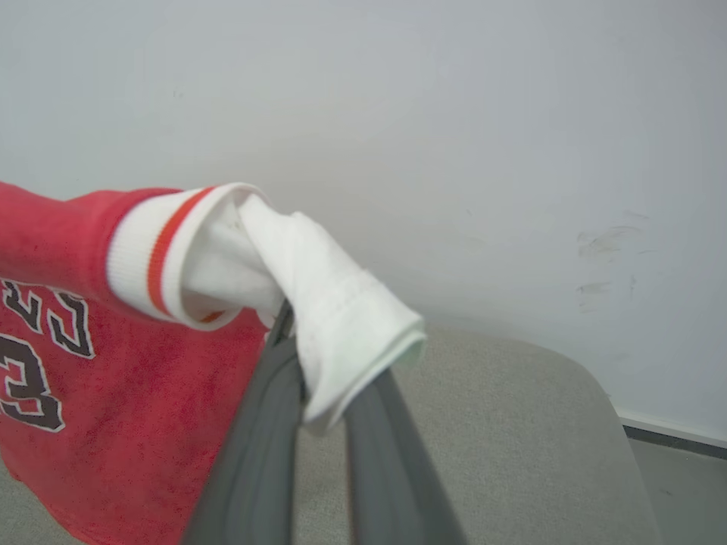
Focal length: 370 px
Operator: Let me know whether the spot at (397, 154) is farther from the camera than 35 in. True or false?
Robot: false
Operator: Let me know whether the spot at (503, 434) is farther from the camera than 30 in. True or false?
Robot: false
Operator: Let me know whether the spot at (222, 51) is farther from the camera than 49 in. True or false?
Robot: false
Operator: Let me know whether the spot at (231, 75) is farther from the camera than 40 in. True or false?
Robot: false
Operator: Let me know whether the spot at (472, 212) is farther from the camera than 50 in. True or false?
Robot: false
